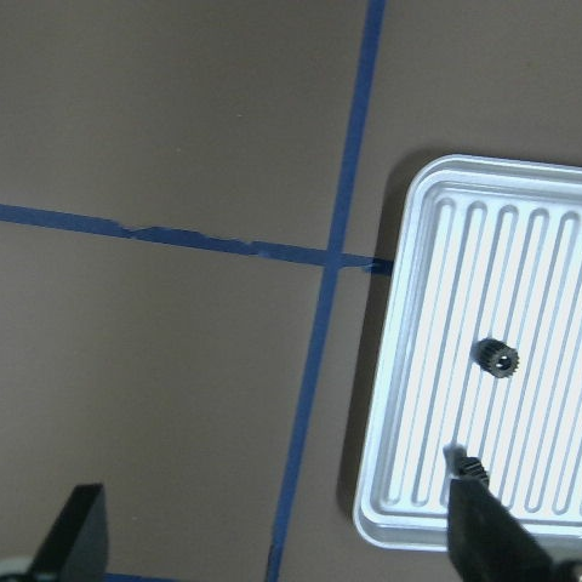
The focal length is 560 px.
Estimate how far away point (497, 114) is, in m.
0.34
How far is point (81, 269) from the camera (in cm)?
34.4
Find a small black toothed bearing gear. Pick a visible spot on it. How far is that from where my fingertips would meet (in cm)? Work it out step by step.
Where the fingertips would meet: at (273, 494), depth ≈ 16.0 cm
Small black toothed bearing gear: at (497, 358), depth ≈ 35.4 cm
Forward = object depth − fingertip depth = 35.4 − 16.0 = 19.4 cm
Right of the fingertips ≈ 15.5 cm
Down from the fingertips ≈ -1.5 cm
Distance = √(forward² + right² + down²) = √(19.4² + 15.5² + (-1.5)²) = 24.9 cm
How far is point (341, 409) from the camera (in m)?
0.37
